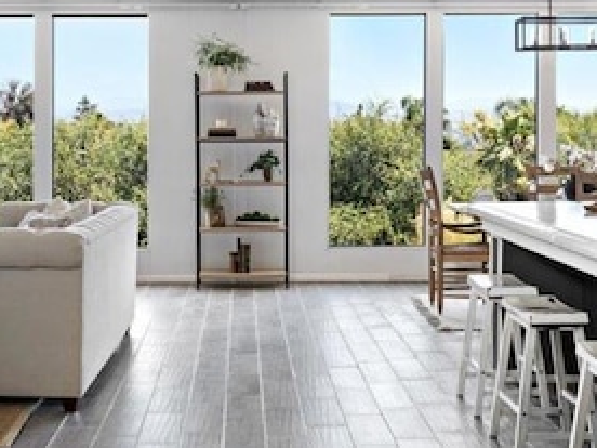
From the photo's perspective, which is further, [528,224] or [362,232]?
[362,232]

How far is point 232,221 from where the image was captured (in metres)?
9.29

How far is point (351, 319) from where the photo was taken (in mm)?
7401

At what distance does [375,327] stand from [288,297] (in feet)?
4.97

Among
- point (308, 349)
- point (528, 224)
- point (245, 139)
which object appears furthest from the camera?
point (245, 139)

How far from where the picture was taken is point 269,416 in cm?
478

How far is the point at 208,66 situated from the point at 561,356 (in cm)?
519

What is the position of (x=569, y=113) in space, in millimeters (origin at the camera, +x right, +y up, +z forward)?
(2485, 1015, 9507)

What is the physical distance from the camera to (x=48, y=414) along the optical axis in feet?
15.6

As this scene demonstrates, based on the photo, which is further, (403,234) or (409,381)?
(403,234)

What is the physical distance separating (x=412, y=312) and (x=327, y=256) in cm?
192

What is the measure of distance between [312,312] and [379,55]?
292cm

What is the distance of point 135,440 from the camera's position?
4356 mm

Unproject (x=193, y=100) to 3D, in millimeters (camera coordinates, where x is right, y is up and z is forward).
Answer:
(-953, 1120, 9263)

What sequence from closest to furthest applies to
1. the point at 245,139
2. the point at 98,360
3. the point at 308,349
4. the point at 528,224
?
1. the point at 528,224
2. the point at 98,360
3. the point at 308,349
4. the point at 245,139

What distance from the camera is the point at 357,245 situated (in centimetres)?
952

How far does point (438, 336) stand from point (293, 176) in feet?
9.94

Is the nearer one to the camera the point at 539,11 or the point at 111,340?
the point at 111,340

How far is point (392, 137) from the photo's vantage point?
31.1 feet

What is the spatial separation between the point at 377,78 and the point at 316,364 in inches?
166

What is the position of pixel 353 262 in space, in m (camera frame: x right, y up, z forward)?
(0.50, -0.35, 9.49)

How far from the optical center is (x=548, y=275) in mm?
5179

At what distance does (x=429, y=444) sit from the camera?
4338 millimetres
